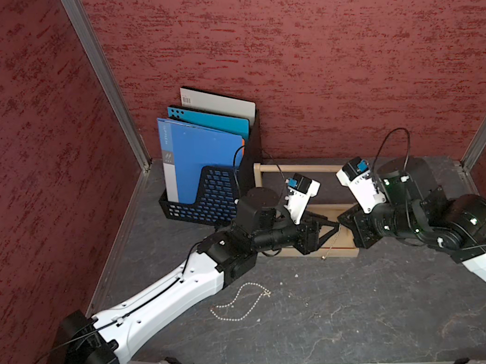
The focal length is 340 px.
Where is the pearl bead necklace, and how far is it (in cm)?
(266, 293), 91.5 cm
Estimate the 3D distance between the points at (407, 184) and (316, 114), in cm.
69.0
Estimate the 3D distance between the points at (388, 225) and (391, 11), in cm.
61.0
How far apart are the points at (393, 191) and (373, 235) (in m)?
0.122
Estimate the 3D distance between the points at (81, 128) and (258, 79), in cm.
50.2
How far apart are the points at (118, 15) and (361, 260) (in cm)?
93.1
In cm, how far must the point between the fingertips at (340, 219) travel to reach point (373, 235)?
10.3
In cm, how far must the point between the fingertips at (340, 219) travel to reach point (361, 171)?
14.1
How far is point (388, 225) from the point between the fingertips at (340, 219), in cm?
14.7
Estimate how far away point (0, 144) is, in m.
0.648
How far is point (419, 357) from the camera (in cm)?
82.3
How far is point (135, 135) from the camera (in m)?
1.154
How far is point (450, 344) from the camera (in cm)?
84.5
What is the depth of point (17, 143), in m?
0.687
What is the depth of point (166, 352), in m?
0.820
